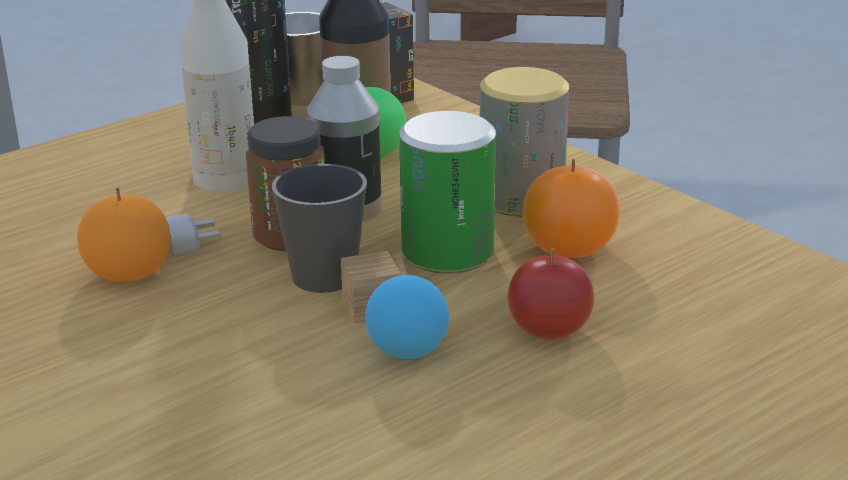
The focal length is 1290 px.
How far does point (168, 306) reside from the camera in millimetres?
971

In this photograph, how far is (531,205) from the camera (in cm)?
100.6

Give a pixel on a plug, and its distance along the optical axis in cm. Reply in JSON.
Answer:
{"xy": [188, 233], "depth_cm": 103.3}

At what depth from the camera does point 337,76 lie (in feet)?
3.417

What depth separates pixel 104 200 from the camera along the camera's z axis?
0.988m

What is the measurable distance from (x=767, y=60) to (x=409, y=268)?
303.7 cm

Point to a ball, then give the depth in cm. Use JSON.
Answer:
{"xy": [407, 317], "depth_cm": 86.9}

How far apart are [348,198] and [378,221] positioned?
14.5 cm

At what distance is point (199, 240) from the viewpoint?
104.2cm

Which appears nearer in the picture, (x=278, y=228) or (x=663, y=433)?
(x=663, y=433)

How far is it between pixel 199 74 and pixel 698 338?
47.3cm

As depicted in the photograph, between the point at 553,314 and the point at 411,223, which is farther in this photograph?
the point at 411,223

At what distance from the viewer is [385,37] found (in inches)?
47.63

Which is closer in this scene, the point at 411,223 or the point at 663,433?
the point at 663,433

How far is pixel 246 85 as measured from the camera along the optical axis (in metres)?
1.119

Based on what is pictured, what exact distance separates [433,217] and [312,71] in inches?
14.67

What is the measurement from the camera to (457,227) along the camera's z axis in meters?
0.988

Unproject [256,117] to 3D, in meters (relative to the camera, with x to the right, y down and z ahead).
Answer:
(-0.160, -0.117, 1.234)

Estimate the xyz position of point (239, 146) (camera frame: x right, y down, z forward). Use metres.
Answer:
(-0.162, -0.082, 1.133)
